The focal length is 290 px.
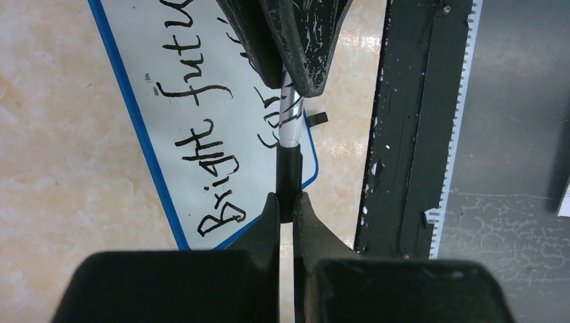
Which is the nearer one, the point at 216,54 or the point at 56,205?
the point at 216,54

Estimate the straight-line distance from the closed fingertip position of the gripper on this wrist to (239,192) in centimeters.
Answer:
11.7

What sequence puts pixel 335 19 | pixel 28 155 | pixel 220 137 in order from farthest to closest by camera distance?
pixel 28 155
pixel 220 137
pixel 335 19

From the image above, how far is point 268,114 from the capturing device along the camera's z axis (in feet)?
0.99

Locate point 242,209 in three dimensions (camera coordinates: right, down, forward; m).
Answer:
(-0.042, 0.042, 0.257)

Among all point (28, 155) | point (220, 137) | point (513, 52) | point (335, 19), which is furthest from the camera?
point (513, 52)

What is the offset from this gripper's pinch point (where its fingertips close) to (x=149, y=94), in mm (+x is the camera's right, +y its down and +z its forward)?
(-97, -65, 50)

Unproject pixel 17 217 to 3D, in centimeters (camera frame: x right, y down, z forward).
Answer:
(-33.8, 6.9, 35.8)

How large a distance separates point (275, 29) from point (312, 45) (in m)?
0.02

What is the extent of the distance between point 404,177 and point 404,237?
9.1 cm

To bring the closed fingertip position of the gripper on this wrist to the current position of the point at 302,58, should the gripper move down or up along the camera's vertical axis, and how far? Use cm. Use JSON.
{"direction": "up", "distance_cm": 5.4}

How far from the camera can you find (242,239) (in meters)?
0.09

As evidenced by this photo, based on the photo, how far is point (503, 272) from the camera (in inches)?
18.02

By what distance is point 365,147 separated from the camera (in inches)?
15.90

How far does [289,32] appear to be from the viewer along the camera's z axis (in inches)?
3.50

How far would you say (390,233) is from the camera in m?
0.42

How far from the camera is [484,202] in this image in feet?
1.43

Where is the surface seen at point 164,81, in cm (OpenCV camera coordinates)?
(-9.1, -5.8, 20.9)

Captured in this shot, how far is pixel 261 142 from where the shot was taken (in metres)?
0.29

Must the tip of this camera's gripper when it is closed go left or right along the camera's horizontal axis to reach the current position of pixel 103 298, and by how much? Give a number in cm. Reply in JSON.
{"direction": "left", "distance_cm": 2.0}

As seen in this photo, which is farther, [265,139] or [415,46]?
[415,46]

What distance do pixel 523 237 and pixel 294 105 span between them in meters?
0.52

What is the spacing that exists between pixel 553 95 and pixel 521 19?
0.12m

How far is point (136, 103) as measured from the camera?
0.19 metres

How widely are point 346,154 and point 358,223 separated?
0.10 m

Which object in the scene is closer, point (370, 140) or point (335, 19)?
point (335, 19)

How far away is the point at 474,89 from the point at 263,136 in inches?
12.63
